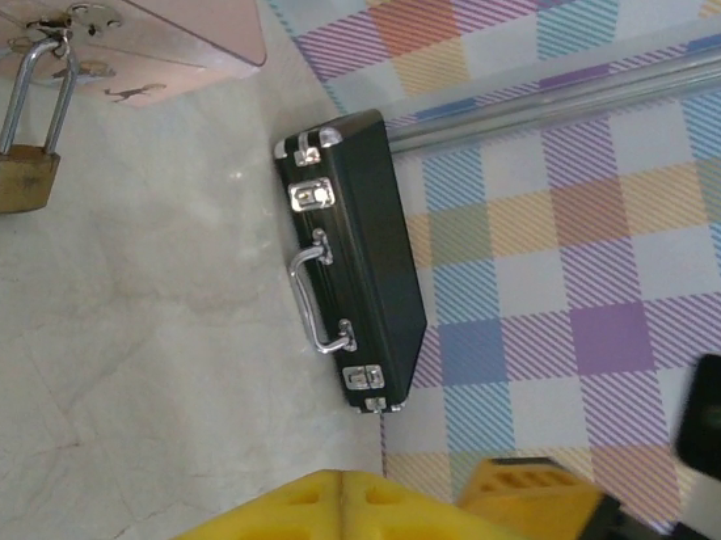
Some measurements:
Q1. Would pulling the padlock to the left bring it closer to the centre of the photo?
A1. no

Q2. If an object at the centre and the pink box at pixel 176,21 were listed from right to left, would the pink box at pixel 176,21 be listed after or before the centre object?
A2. after

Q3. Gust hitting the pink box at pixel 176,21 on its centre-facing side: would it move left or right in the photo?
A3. left

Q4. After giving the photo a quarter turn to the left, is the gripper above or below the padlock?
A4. above

